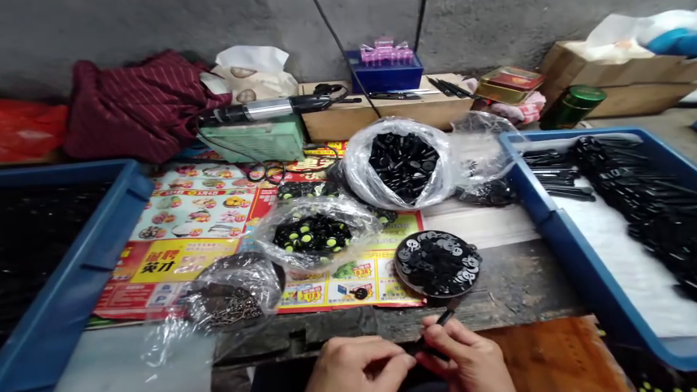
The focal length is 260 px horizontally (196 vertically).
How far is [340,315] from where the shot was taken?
0.33 m

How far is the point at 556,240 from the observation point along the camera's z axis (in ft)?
1.12

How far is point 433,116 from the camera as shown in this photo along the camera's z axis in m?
0.51

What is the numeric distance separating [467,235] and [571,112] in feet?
1.43

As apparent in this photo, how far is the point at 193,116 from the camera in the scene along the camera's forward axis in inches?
17.69

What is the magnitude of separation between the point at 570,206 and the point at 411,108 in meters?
0.38

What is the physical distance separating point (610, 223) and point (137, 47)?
904mm

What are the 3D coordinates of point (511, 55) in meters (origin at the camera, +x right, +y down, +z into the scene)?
(0.356, -0.410, 0.495)

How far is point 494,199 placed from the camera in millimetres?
408

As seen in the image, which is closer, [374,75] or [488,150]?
[488,150]

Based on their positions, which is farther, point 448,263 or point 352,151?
point 352,151

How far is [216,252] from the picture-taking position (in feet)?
1.37

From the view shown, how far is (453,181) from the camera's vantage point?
0.40 metres

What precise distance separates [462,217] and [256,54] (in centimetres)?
51.6

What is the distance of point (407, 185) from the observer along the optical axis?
0.39 m

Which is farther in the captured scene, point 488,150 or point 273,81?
point 273,81

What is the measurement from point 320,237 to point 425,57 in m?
0.52

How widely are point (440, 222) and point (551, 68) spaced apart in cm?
51.6

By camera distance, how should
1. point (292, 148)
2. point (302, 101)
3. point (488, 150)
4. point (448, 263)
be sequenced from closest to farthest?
1. point (448, 263)
2. point (488, 150)
3. point (302, 101)
4. point (292, 148)

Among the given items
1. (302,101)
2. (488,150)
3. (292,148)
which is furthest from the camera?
(292,148)

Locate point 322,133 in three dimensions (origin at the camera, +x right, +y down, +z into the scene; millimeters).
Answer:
(-52, -171, 526)

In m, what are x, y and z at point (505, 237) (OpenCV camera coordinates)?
(0.244, 0.086, 0.373)

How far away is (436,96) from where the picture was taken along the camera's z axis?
48.1 cm
